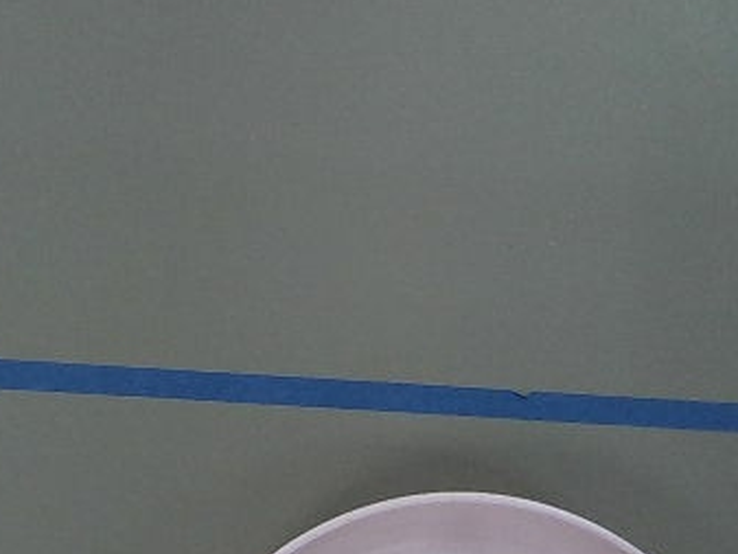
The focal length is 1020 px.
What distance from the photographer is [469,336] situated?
0.36 m

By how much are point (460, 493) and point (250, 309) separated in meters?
0.09

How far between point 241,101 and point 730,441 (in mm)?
208

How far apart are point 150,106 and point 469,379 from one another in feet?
0.48

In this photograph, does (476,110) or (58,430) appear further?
(476,110)

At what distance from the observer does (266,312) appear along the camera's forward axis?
350mm

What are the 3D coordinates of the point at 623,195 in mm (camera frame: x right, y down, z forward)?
(90, -29, 371)

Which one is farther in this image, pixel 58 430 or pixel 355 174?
pixel 355 174

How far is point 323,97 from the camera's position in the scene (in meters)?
0.36

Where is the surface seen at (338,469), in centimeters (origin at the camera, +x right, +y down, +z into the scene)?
(-1.1, 6.6, 34.8)

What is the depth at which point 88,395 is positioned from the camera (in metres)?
0.34

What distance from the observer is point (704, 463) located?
0.36 m

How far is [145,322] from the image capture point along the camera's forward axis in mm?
345

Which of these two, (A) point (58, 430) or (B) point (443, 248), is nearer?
(A) point (58, 430)

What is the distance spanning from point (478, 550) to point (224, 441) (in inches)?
3.64

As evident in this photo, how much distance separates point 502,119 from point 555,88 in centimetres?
2.2

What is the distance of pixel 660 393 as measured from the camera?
36.5 cm

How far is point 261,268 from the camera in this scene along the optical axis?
1.154 feet

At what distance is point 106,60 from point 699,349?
0.762 feet

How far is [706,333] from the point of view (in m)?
0.37

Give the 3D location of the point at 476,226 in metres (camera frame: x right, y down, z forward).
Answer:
(0.037, -0.018, 0.363)
